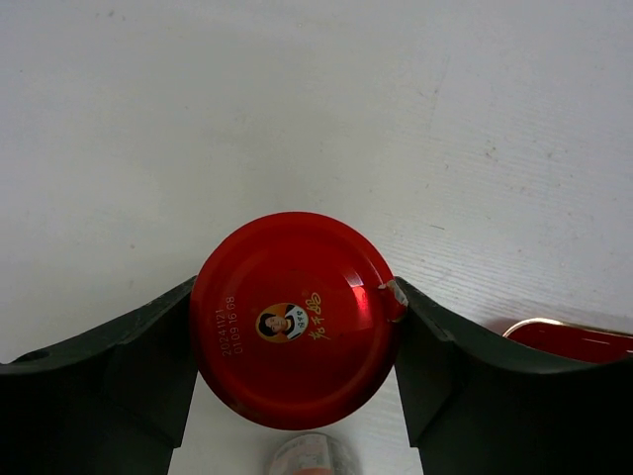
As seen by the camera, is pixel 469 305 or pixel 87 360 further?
pixel 469 305

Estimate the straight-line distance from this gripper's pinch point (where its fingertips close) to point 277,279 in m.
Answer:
0.03

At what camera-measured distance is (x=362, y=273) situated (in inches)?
4.65

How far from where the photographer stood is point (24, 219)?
0.26 m

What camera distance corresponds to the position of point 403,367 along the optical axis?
0.12 metres

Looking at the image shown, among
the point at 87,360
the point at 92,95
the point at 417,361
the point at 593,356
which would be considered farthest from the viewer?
the point at 92,95

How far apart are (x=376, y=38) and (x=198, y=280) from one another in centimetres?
24.7

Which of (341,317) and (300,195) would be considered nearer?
(341,317)

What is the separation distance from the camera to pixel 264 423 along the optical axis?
112 millimetres

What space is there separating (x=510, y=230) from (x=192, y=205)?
0.715ft

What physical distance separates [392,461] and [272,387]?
0.552 feet

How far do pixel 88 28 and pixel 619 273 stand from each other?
41.6 centimetres

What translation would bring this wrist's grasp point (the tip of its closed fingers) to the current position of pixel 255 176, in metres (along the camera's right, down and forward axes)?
(-0.032, -0.062, 0.116)

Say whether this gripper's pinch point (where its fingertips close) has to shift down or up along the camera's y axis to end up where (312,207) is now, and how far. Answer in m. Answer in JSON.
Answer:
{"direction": "up", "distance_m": 0.041}

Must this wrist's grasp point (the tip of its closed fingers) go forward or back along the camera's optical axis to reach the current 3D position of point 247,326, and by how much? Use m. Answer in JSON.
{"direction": "back", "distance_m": 0.035}

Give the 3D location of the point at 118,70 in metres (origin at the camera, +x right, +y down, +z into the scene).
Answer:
(-0.139, -0.125, 0.278)

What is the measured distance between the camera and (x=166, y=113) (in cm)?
27.3

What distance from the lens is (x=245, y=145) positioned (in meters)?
0.27

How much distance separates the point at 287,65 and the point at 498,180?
172 mm

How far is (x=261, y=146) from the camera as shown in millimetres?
270

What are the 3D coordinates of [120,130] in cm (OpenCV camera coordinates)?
(-13.4, -8.0, 27.1)

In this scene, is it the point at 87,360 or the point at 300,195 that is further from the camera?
the point at 300,195

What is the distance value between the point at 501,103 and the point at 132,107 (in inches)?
10.49

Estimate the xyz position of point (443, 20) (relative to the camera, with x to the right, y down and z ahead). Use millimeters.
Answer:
(101, -168, 287)

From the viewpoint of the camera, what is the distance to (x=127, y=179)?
0.868 feet

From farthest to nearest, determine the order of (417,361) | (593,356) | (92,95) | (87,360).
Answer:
(92,95) → (593,356) → (417,361) → (87,360)

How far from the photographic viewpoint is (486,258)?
0.849ft
